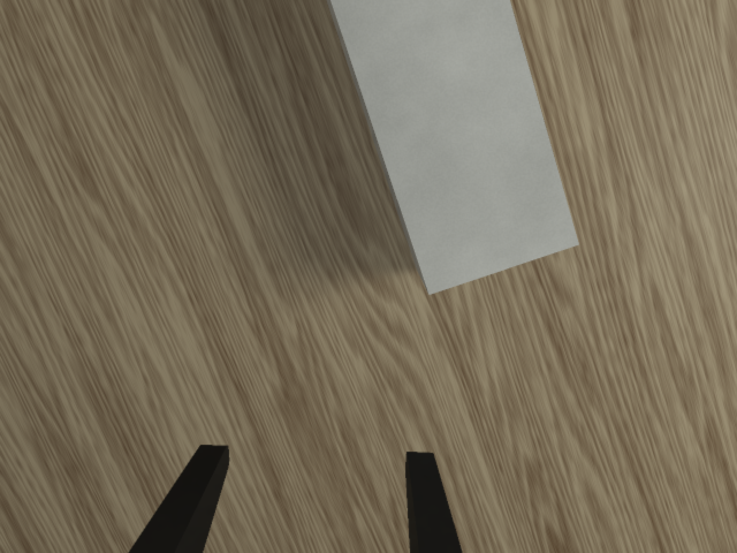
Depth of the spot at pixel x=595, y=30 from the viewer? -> 25.7 cm.
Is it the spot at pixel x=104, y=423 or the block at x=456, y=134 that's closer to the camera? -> The block at x=456, y=134.
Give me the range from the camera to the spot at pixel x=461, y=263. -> 21.4 cm.
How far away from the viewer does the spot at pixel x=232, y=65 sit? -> 26.1 cm.
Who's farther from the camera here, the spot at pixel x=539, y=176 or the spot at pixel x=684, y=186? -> The spot at pixel x=684, y=186.
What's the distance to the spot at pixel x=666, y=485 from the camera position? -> 29.6 cm.
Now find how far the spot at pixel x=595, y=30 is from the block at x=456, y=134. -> 11.1 cm.
